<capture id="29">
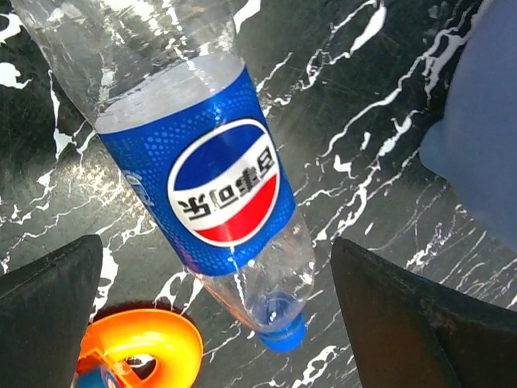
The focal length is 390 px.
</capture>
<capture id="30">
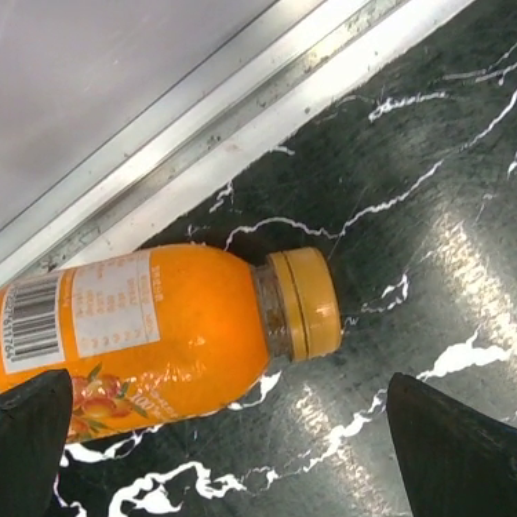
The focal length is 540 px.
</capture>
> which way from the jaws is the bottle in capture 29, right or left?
Left
